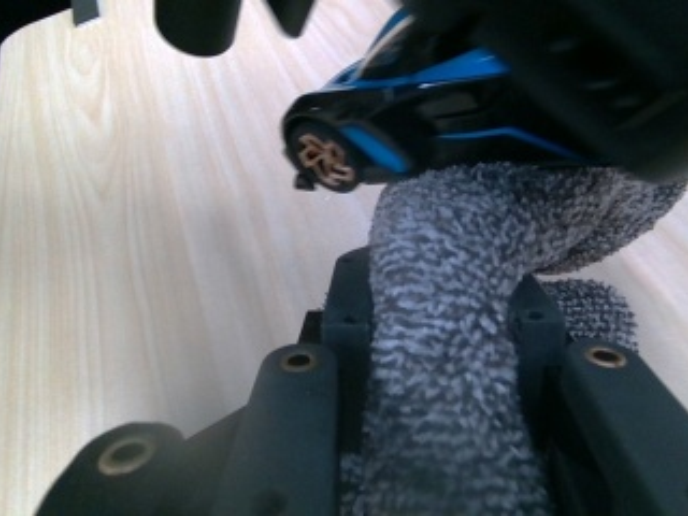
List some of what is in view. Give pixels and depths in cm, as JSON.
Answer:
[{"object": "car", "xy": [400, 106], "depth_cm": 9.5}, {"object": "fuzzy grey cloth", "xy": [454, 323], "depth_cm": 7.0}]

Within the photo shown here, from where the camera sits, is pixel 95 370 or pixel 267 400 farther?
pixel 95 370

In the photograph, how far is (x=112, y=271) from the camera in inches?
9.07

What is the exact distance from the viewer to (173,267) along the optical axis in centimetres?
22.2

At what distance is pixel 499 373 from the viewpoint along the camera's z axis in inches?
2.71

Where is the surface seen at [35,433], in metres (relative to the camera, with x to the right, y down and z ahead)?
(-0.120, 0.069, 0.193)

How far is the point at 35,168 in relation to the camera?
0.29 meters

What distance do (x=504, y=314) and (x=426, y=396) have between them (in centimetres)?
1.9

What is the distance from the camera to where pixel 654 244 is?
0.17m

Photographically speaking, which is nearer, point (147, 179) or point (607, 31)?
point (607, 31)

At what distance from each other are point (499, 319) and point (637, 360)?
0.02 meters

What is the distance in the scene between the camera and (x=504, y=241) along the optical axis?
77 mm

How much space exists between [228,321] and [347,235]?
0.203 feet

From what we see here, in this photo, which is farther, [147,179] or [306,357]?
[147,179]

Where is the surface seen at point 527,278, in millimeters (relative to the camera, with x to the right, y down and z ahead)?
(35, 4, 85)

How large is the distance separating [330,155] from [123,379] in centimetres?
14.0

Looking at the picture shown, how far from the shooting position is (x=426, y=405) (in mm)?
66

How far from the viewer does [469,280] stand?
0.239ft
